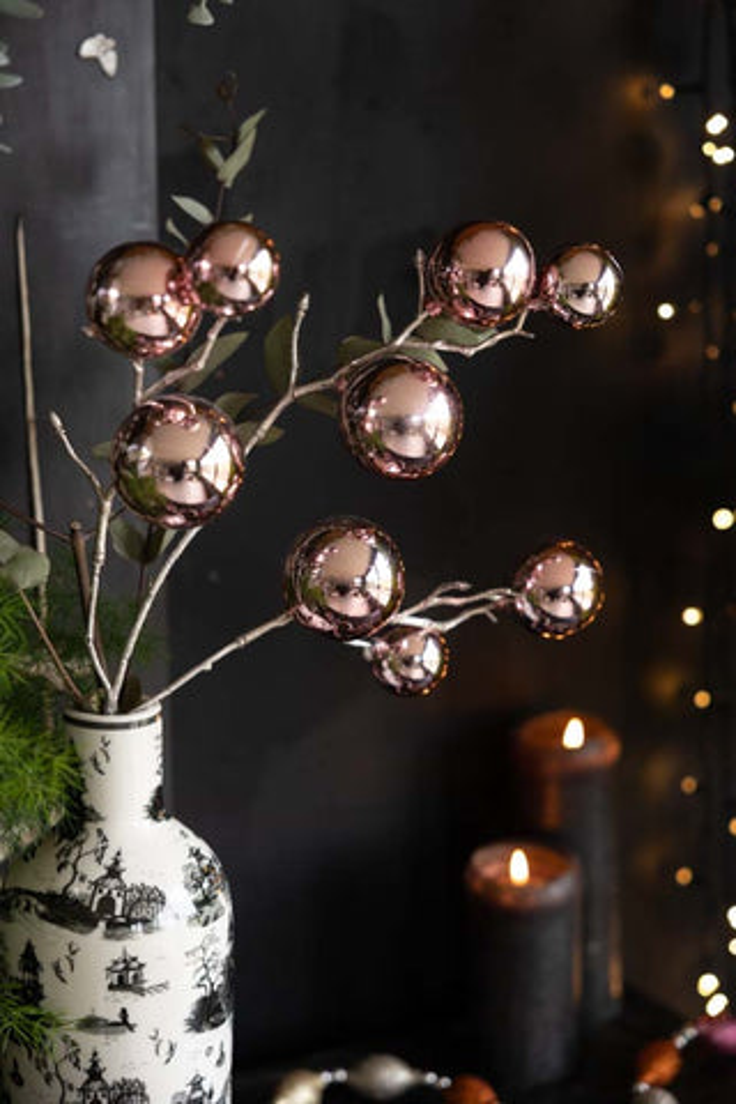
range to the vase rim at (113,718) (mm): 1142
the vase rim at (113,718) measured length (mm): 46
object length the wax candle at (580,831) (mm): 196
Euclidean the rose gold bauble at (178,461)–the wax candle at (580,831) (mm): 548
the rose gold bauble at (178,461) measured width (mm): 60
